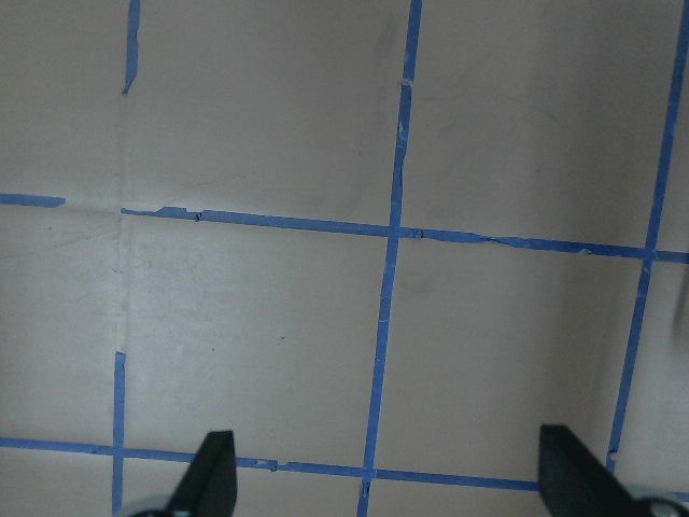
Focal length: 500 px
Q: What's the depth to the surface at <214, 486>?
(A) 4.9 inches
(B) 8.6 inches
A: (A) 4.9 inches
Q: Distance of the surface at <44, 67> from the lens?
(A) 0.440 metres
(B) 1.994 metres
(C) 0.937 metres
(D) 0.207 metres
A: (A) 0.440 metres
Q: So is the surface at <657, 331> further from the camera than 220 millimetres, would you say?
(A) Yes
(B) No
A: (A) Yes
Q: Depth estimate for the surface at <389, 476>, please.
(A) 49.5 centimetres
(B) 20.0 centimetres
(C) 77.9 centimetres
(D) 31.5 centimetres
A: (A) 49.5 centimetres
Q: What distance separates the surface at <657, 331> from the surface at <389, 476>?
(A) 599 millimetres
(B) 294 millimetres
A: (B) 294 millimetres
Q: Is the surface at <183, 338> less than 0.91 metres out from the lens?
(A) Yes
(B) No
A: (A) Yes
